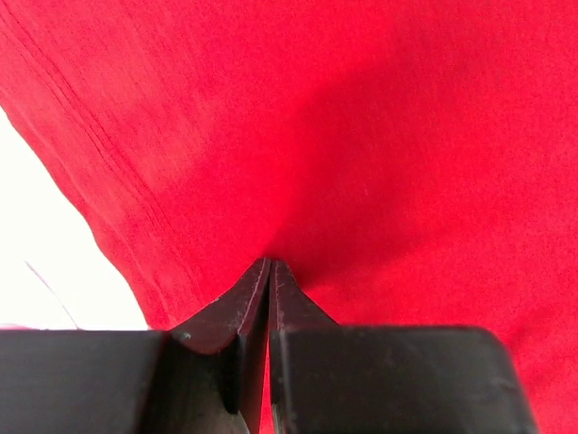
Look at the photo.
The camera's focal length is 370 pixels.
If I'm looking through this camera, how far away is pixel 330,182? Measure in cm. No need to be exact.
I'd say 13 cm.
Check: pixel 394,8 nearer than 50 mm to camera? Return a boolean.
false
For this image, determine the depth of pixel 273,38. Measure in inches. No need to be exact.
Somewhere near 4 in.
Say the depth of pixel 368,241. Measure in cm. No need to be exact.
Close to 13 cm.
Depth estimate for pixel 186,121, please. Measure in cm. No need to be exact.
Somewhere near 13 cm.
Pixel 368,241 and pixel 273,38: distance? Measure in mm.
Just about 74 mm.
